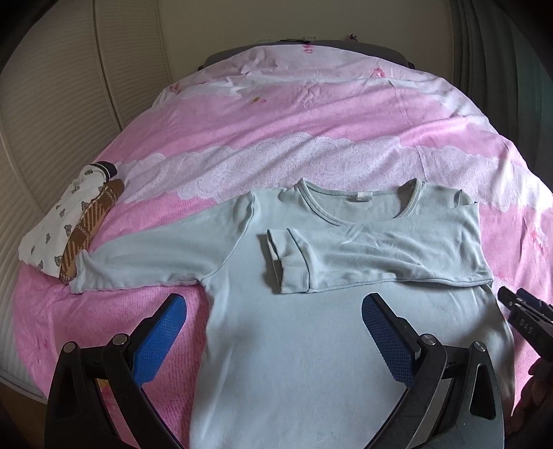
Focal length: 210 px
The pink bed cover near x=311, y=121 and the pale blue long-sleeved shirt near x=294, y=338 sit about 14.1 inches from each other.
By my estimate, the pale blue long-sleeved shirt near x=294, y=338 is 6.2 inches from the camera.
The distance from the camera to point x=415, y=273 comes out to 7.0 inches.
The distance from the camera to the pink bed cover near x=311, y=121 is 13.8 inches.
The nearer to the camera, of point x=217, y=183 and point x=353, y=276, is point x=353, y=276.
Along the camera's viewing axis, point x=449, y=209 is 8.3 inches out.
The camera sees point x=151, y=304 at a depth of 7.6 inches.
